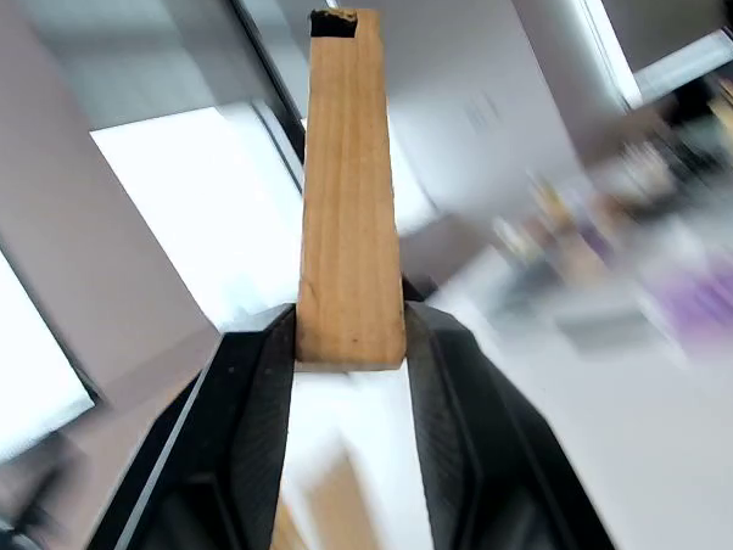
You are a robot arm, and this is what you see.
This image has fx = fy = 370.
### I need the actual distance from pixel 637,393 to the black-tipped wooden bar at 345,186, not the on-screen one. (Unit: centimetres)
47.4 cm.

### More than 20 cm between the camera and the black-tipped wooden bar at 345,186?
No.

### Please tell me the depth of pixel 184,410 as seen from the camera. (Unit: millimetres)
59 mm.

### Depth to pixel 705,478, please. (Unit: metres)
0.299 m.

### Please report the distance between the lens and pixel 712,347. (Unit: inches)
17.1 in.

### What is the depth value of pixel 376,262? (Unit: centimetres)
10.6 cm.

